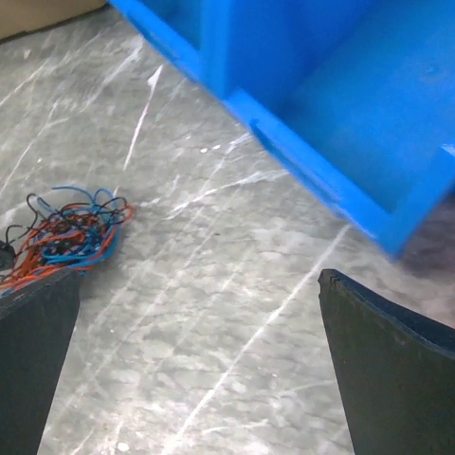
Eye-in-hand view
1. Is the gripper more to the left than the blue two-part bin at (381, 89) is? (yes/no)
yes
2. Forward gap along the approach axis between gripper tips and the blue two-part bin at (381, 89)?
~169 millimeters
